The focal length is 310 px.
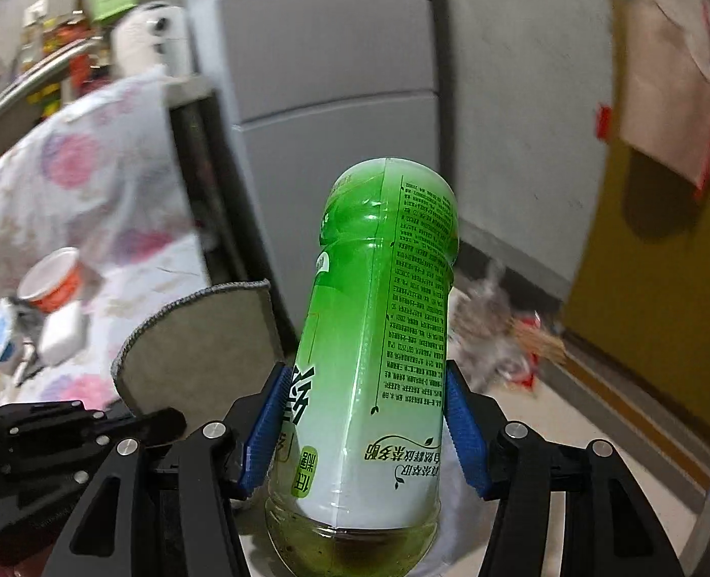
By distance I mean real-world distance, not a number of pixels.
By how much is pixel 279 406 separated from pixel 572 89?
29.25 inches

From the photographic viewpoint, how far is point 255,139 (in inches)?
19.62

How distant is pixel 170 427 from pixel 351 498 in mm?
110

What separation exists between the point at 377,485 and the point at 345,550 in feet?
0.080

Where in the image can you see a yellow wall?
(665,275)

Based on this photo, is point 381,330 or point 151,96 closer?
point 381,330

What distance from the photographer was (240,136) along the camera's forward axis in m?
0.484

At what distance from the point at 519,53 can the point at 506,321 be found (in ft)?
2.215

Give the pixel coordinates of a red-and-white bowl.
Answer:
[51, 279]

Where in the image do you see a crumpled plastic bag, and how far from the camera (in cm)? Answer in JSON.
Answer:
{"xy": [497, 345], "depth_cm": 66.4}

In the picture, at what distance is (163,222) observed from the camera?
489mm

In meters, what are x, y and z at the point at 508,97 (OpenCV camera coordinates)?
(0.362, -0.459, 0.579)

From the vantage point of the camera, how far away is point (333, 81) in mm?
513

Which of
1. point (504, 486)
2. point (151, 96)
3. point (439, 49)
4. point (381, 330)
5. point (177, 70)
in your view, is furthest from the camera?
point (439, 49)

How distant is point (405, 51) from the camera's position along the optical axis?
0.546 m

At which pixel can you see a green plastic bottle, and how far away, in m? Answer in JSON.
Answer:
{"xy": [380, 330], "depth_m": 0.100}

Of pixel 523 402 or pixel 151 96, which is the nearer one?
pixel 151 96

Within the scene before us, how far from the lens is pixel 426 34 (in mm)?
541

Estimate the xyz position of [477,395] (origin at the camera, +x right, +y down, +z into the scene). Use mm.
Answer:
(40, 35, 92)

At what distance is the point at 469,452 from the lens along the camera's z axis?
0.077 m

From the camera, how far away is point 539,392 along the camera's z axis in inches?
25.41
